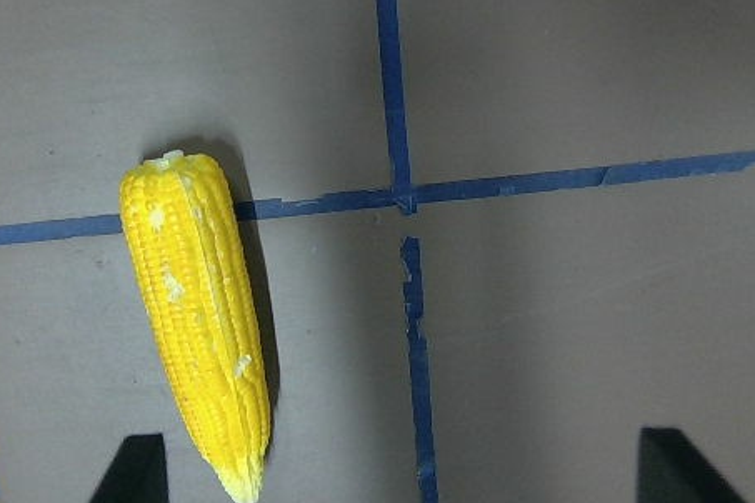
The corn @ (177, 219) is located 8 in from the end effector's fingertips.
